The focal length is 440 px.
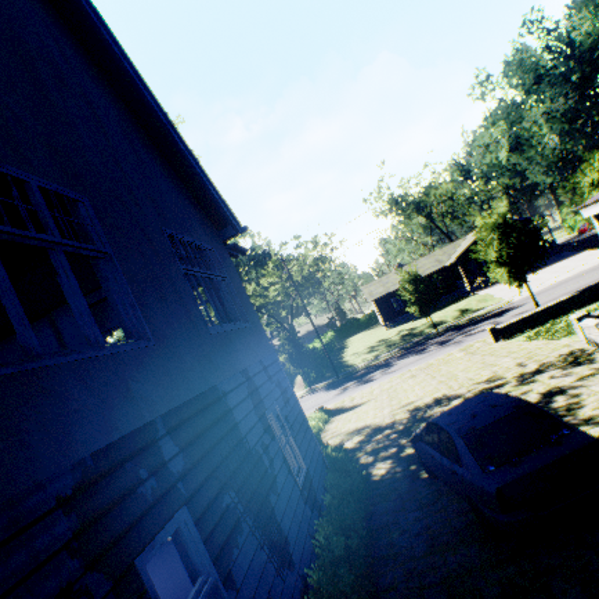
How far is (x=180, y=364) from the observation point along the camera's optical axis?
233 inches

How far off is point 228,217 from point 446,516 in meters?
8.25

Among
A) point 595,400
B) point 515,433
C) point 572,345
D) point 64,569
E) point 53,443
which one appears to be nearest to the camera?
point 64,569

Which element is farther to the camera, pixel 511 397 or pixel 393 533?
pixel 393 533

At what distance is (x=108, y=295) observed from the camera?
12182mm

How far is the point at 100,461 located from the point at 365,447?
11.4m

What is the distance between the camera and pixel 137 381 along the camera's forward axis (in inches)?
187

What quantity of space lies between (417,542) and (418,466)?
320 centimetres

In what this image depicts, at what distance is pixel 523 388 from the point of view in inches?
498

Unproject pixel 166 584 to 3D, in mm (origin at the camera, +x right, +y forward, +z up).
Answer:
(-2864, 9157, -6144)

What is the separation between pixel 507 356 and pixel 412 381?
22.6 feet

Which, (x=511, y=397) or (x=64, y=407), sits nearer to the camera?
(x=64, y=407)

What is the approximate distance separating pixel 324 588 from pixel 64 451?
15.3 feet

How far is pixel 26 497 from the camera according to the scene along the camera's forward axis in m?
2.83

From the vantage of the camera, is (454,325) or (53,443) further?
(454,325)

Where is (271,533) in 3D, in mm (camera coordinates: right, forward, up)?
(-394, 6071, -3310)

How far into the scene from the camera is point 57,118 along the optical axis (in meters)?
5.94

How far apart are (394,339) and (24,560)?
4373 cm

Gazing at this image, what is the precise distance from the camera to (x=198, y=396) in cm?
598

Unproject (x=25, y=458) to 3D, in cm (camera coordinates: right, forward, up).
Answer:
(-189, 296, -110)

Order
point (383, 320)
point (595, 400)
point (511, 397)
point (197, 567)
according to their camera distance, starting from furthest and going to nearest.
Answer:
point (383, 320) > point (595, 400) > point (511, 397) > point (197, 567)

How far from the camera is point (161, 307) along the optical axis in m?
6.20

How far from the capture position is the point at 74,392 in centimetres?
373
